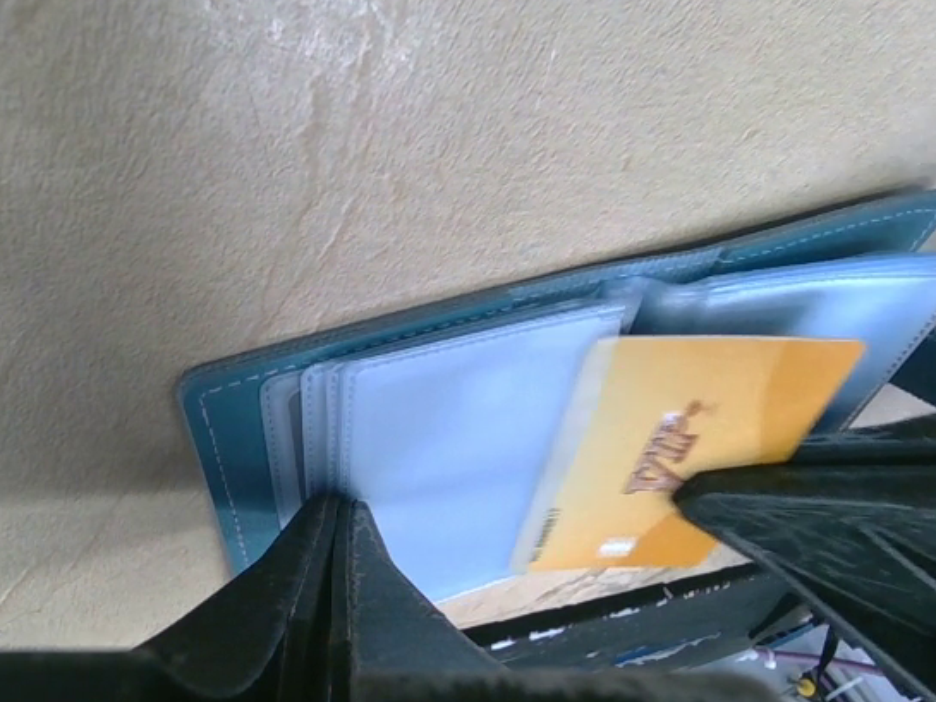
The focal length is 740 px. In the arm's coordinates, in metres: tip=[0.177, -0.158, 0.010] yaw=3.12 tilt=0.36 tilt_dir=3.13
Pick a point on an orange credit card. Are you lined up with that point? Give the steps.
Orange credit card: at (687, 431)
Spot straight below the gripper: (323, 478)
Offset right in the image ≈ 0.074 m
Offset up in the image ≈ 0.009 m
Image right, in the arm's axes = (cos(yaw), sin(yaw)) = (cos(3.12), sin(3.12)) = (-1.000, 0.022)
Image up, in the arm's axes = (-sin(yaw), cos(yaw)) = (-0.022, -1.000)
Move = offset right × image right + offset up × image up = 0.074 × (-1.000, 0.022) + 0.009 × (-0.022, -1.000) = (-0.074, -0.007) m
Goal = tip + move = (0.177, -0.158) + (-0.074, -0.007) = (0.103, -0.165) m
Distance to move = √((-0.074)² + (-0.007)²) = 0.074 m
Lined up (within 0.02 m)? 0.074 ≥ 0.02, so no
